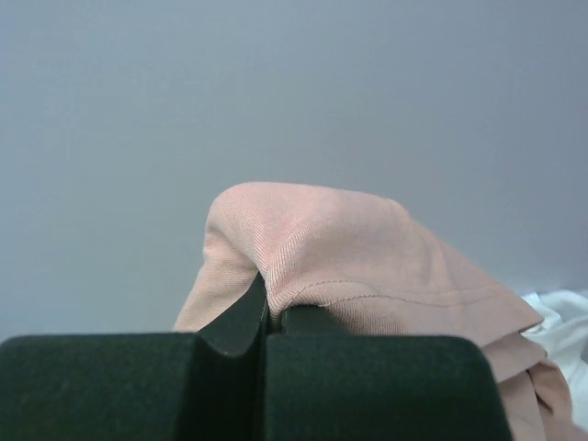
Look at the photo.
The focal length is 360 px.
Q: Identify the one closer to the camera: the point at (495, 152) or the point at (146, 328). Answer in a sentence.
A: Of the point at (495, 152) and the point at (146, 328), the one in front from the camera's view is the point at (495, 152).
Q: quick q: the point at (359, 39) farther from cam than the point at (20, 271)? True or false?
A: False
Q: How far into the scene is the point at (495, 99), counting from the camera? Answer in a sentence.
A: The point at (495, 99) has a depth from the camera of 29.9 cm.
